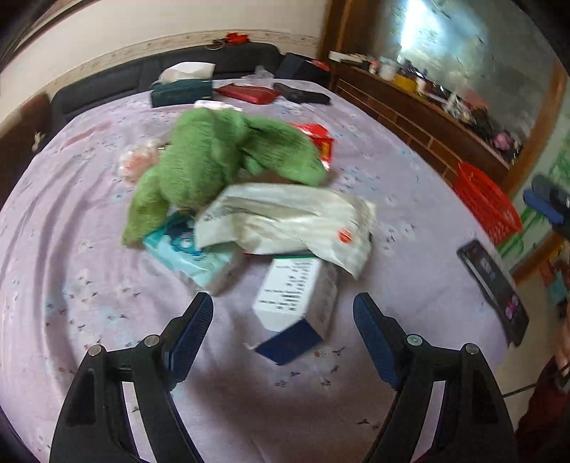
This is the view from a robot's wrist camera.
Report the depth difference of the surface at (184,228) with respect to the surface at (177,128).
0.042 metres
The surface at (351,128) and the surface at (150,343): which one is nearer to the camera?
the surface at (150,343)
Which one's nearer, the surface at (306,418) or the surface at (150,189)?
the surface at (306,418)
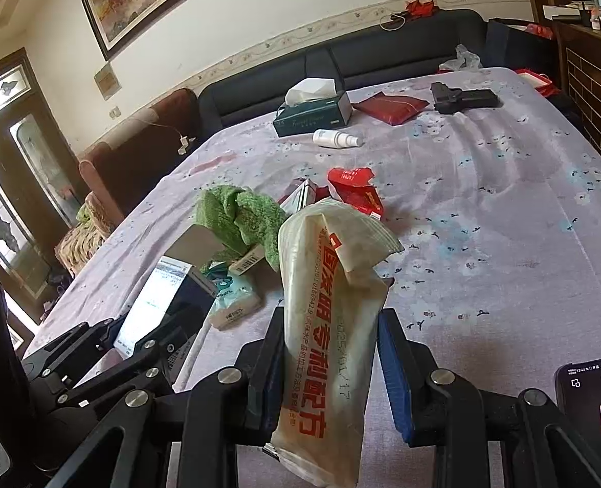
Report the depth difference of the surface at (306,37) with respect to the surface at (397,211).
1.264 metres
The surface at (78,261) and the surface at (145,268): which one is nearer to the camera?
the surface at (145,268)
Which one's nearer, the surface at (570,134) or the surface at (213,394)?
the surface at (213,394)
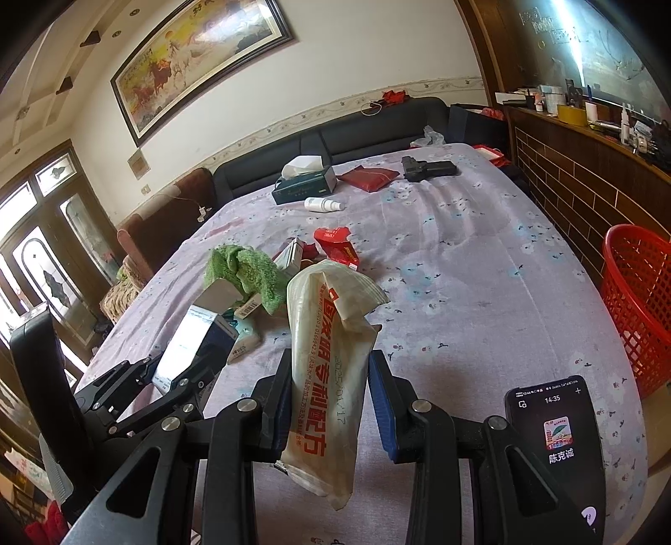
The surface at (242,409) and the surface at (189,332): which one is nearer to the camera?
the surface at (242,409)
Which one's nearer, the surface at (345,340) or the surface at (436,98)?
the surface at (345,340)
